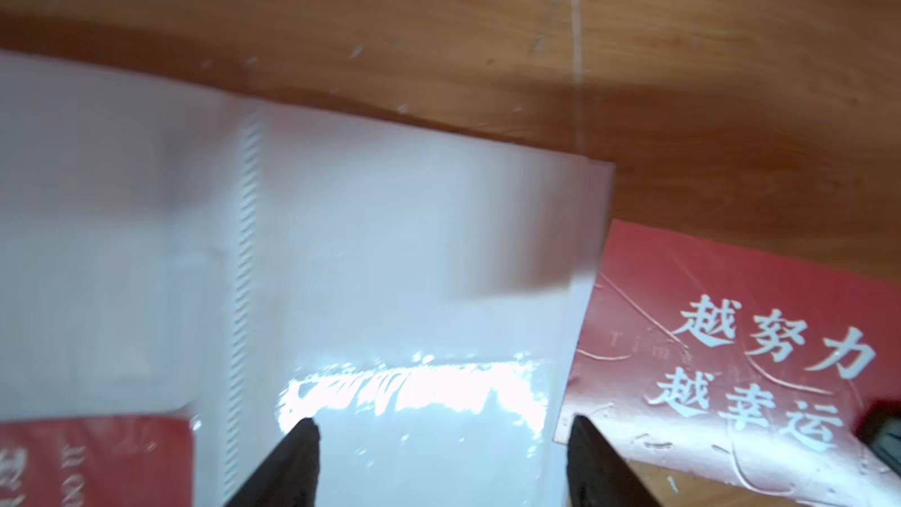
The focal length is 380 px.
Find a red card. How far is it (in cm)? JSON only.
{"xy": [741, 352], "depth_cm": 16.0}
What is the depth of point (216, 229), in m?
0.16
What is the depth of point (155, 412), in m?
0.16
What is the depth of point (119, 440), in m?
0.16
